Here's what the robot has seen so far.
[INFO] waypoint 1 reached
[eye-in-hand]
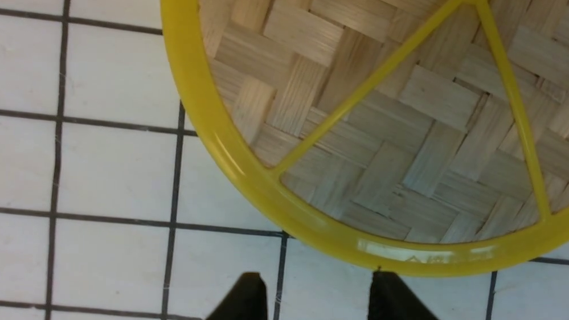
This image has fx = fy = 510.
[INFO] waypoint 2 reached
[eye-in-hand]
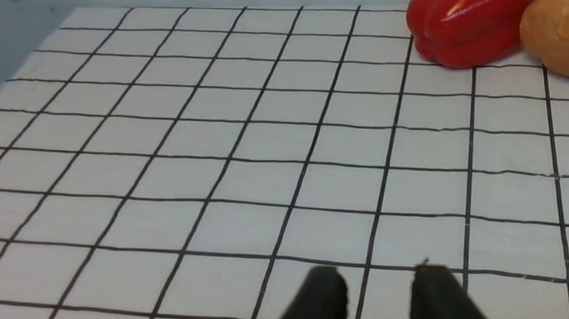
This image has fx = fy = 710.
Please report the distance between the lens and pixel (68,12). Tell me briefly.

Close to 0.632 meters.

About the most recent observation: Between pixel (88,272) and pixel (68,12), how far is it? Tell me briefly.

0.337 meters or so.

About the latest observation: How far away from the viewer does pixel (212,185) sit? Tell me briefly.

Estimated at 0.405 meters.

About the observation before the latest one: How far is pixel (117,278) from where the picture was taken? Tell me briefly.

About 0.217 meters from the camera.

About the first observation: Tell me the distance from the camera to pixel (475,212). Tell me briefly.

Maybe 0.199 meters.

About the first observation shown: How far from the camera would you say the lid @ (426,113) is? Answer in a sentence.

Its depth is about 0.187 meters.

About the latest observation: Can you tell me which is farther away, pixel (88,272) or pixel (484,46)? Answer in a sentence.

It would be pixel (484,46).

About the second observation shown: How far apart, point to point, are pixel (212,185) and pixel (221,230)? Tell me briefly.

Somewhere around 0.039 meters.

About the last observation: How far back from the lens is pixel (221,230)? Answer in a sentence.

Its depth is about 0.375 meters.

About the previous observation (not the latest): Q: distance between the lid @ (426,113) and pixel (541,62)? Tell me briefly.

About 0.046 meters.

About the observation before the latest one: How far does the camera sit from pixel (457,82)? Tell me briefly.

Roughly 0.185 meters from the viewpoint.

